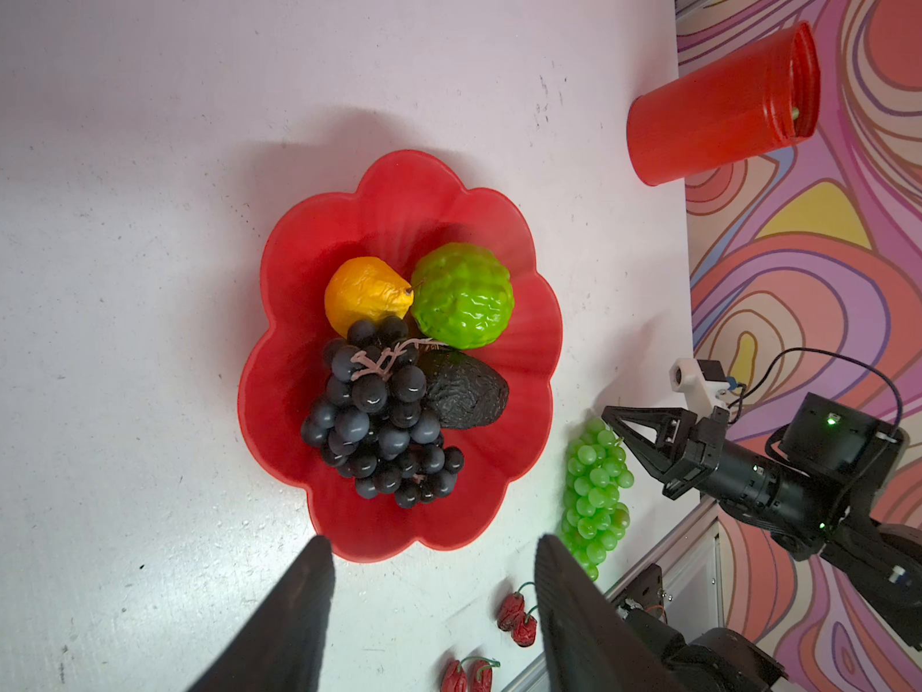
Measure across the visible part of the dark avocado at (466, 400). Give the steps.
Real size ≈ 5.3 cm
Edges: (459, 351), (471, 428)
Size in the image = √((471 - 459)² + (428 - 351)²) = 78 px
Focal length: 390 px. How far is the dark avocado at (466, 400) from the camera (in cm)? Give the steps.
Distance from the camera = focal length · real size / size in the image = 390 · 5.3 / 78 = 26.5 cm
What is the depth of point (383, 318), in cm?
23.4
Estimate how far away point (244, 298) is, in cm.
24.1
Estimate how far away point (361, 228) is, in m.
0.26
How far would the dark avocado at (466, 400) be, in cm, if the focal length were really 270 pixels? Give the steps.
Distance from the camera = focal length · real size / size in the image = 270 · 5.3 / 78 = 18.3 cm
